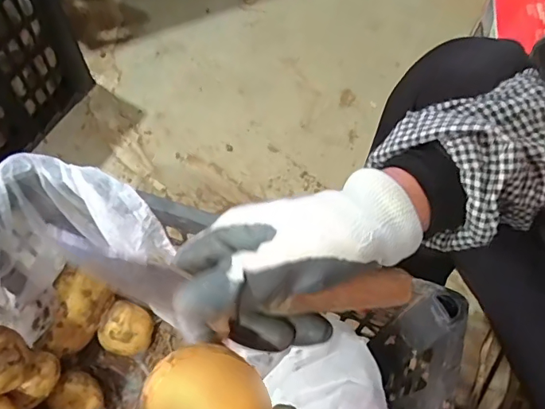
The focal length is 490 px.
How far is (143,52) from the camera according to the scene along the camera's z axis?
3.173 feet

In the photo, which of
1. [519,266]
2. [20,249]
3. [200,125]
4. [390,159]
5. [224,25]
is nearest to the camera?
[390,159]

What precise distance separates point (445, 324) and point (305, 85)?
627mm

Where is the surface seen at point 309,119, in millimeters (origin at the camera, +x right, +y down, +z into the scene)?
(71, -160, 923)

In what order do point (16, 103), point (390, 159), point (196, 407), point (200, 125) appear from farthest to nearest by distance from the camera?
point (200, 125) → point (16, 103) → point (390, 159) → point (196, 407)

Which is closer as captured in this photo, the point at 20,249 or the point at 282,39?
the point at 20,249

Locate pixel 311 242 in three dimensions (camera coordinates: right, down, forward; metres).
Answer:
(0.019, 0.019, 0.244)

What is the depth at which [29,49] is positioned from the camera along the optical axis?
0.753 metres

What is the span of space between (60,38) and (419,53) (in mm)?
709

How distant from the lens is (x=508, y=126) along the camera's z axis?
28.9 cm

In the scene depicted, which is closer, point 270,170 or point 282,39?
point 270,170

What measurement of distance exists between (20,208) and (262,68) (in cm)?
58.2

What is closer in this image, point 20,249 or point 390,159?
point 390,159

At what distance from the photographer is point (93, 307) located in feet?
2.145

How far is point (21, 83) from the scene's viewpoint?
77.3cm

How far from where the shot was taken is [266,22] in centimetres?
100.2

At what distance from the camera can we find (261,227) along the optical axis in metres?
0.255

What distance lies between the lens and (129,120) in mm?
909

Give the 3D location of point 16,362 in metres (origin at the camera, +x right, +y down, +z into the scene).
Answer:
(-0.273, 0.169, 0.521)

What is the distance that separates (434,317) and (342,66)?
66.9 centimetres

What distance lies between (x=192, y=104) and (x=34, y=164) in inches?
16.55

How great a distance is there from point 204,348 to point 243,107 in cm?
74.9

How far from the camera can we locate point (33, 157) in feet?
1.693
